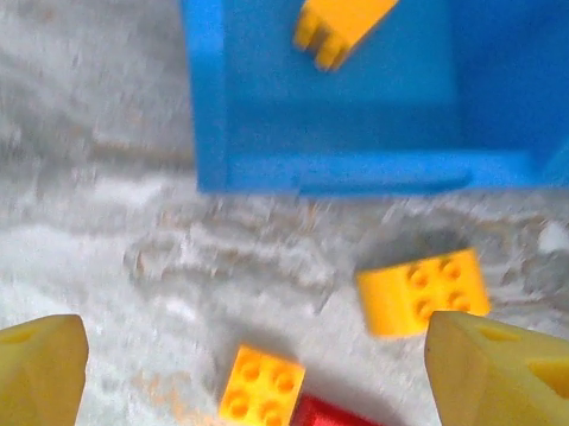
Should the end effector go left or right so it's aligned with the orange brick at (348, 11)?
right
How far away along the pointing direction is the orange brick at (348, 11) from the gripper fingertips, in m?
0.17
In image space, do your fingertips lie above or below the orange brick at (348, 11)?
below
